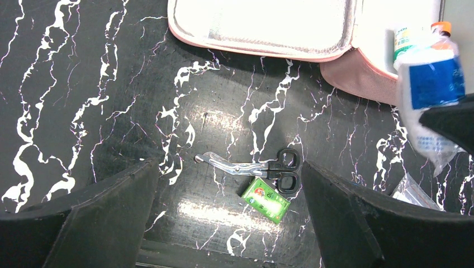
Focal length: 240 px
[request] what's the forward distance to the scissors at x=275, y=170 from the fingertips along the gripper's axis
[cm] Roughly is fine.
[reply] Still 9 cm.
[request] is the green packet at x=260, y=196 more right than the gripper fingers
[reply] Yes
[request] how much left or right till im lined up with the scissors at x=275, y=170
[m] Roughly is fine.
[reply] Looks like 0.06 m right.
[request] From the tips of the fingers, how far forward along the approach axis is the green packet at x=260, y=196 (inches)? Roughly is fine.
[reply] Something like 2 in.
